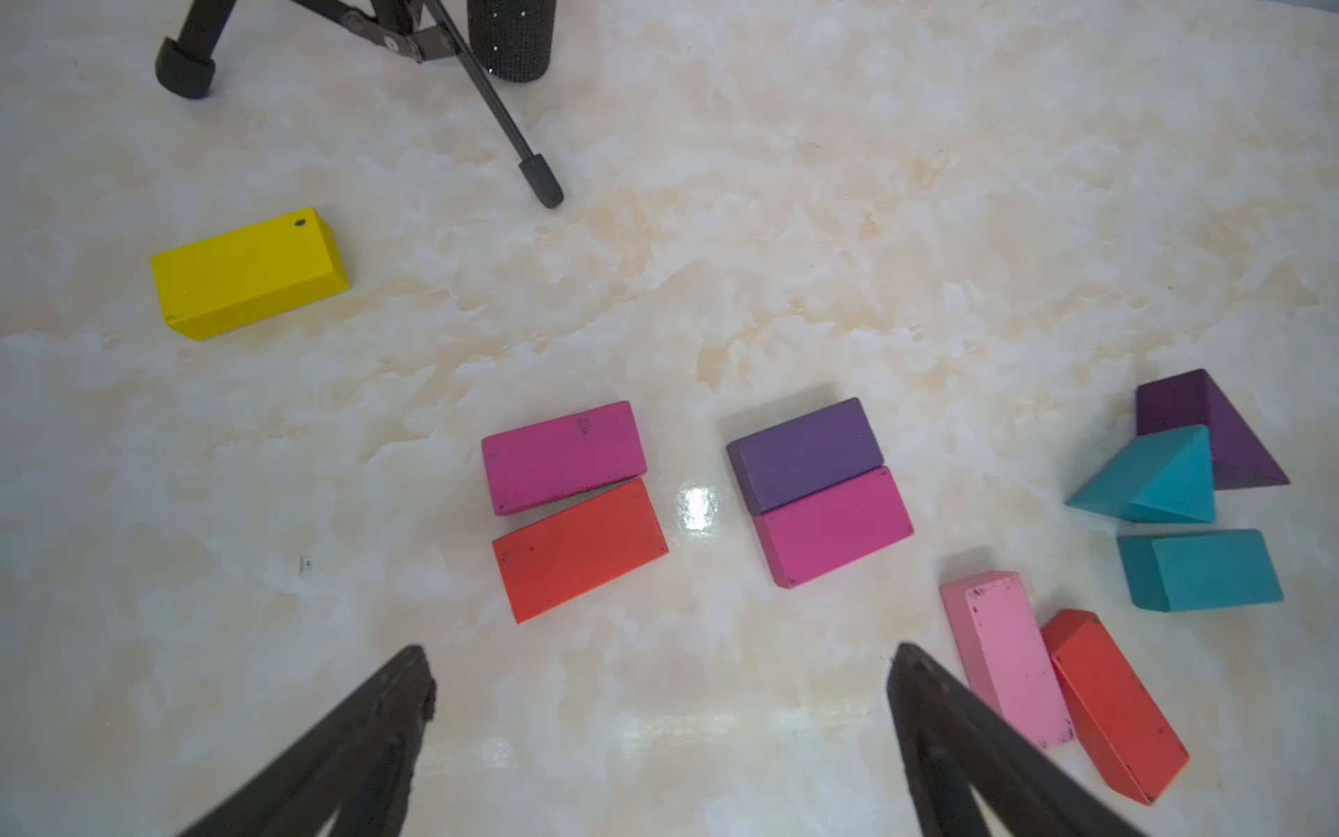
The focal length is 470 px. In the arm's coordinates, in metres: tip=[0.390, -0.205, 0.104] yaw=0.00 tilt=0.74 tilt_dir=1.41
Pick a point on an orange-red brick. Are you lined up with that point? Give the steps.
Orange-red brick: at (580, 551)
Going straight down, the gripper lands at: (629, 609)
Error right in the picture ≈ -0.020 m
Error up in the picture ≈ 0.021 m
Picture right, in the arm's axes = (cos(yaw), sin(yaw)) = (cos(0.00), sin(0.00)) = (1.000, 0.000)
Picture up, in the arm's axes = (-sin(yaw), cos(yaw)) = (0.000, 1.000)
Move = error right · picture right + error up · picture up = -0.020 · (1.000, 0.000) + 0.021 · (0.000, 1.000) = (-0.020, 0.021) m
New position = tip + move = (0.390, -0.205) + (-0.020, 0.021) = (0.370, -0.184) m
Distance to move = √((-0.020)² + 0.021²) = 0.029 m
Lined up (within 0.02 m)? 0.029 ≥ 0.02, so no
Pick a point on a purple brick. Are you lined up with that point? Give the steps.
Purple brick: at (804, 453)
Going straight down, the gripper lands at: (629, 609)
Error right in the picture ≈ 0.070 m
Error up in the picture ≈ 0.057 m
Picture right, in the arm's axes = (cos(yaw), sin(yaw)) = (cos(0.00), sin(0.00)) = (1.000, 0.000)
Picture up, in the arm's axes = (-sin(yaw), cos(yaw)) = (0.000, 1.000)
Move = error right · picture right + error up · picture up = 0.070 · (1.000, 0.000) + 0.057 · (0.000, 1.000) = (0.070, 0.057) m
New position = tip + move = (0.390, -0.205) + (0.070, 0.057) = (0.460, -0.148) m
Distance to move = √(0.070² + 0.057²) = 0.090 m
Lined up (within 0.02 m)? 0.090 ≥ 0.02, so no
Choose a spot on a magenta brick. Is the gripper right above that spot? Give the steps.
Magenta brick: at (564, 457)
Going straight down, the gripper lands at: (629, 609)
Error right in the picture ≈ -0.027 m
Error up in the picture ≈ 0.054 m
Picture right, in the arm's axes = (cos(yaw), sin(yaw)) = (cos(0.00), sin(0.00)) = (1.000, 0.000)
Picture up, in the arm's axes = (-sin(yaw), cos(yaw)) = (0.000, 1.000)
Move = error right · picture right + error up · picture up = -0.027 · (1.000, 0.000) + 0.054 · (0.000, 1.000) = (-0.027, 0.054) m
New position = tip + move = (0.390, -0.205) + (-0.027, 0.054) = (0.363, -0.151) m
Distance to move = √((-0.027)² + 0.054²) = 0.060 m
Lined up (within 0.02 m)? 0.060 ≥ 0.02, so no
